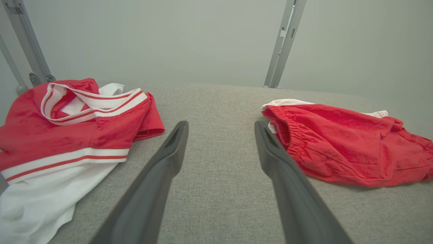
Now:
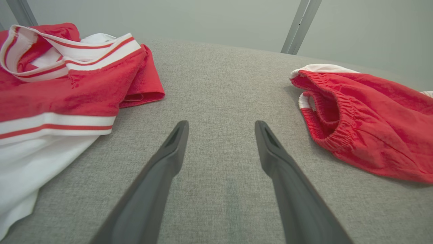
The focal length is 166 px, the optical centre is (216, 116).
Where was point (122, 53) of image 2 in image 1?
[135, 102]
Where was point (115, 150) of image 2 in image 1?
[129, 173]
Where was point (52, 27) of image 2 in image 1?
[78, 82]
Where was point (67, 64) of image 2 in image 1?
[95, 112]
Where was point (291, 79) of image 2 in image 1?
[261, 112]
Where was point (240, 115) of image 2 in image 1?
[222, 142]
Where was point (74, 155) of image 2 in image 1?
[101, 177]
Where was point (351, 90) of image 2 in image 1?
[303, 118]
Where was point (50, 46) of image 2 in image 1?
[75, 97]
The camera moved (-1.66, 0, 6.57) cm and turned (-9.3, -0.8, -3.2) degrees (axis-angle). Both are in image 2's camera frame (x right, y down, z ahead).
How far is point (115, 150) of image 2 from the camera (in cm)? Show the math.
Same point in image 1: (129, 173)
Lens distortion: small
Corrected for the turn = (129, 173) rotated by (9.3, 0.8, 3.2) degrees = (133, 139)
Disparity in x = 133 − 115 = 18 px
Pixels from centre = 133 − 216 = -83 px
Depth = (focal length × move right − pixels from centre × move ahead) / disparity = (166 × (-1.66) − (-83) × 6.57) / 18 = (-275.56 − (-545.31)) / 18 = 269.75 / 18 = 15.0 cm
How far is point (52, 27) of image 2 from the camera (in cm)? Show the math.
Same point in image 1: (78, 82)
Lens distortion: too large to triangulate
Depth by eye ≈ 20.6 cm
